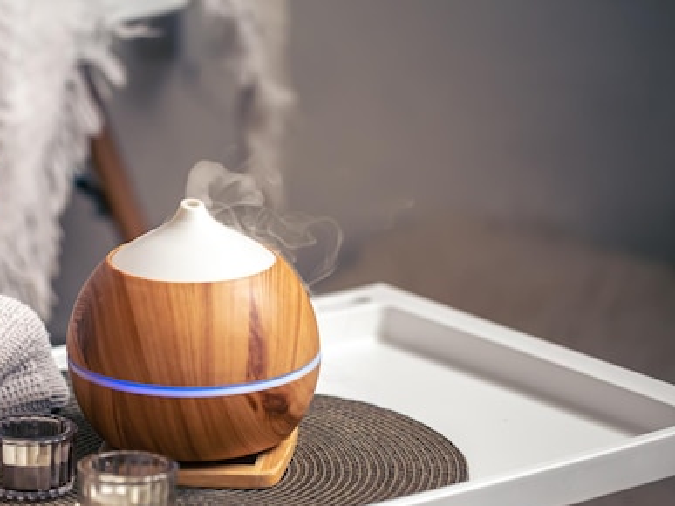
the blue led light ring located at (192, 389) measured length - 0.5 feet
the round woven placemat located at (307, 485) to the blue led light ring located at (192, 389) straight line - 0.3 feet
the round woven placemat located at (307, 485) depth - 5.7 feet
